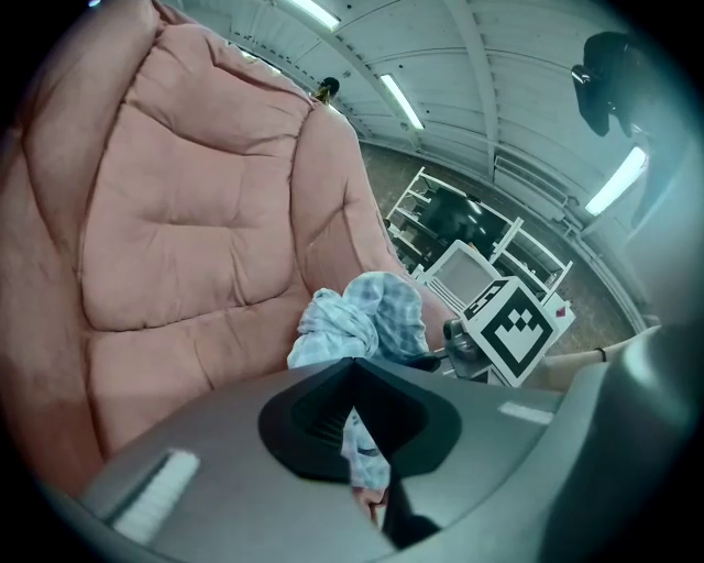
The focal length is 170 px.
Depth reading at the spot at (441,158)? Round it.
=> 322 centimeters.
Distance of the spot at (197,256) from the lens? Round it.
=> 21 centimeters.
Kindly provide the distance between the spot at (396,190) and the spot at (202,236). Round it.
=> 460 centimeters.
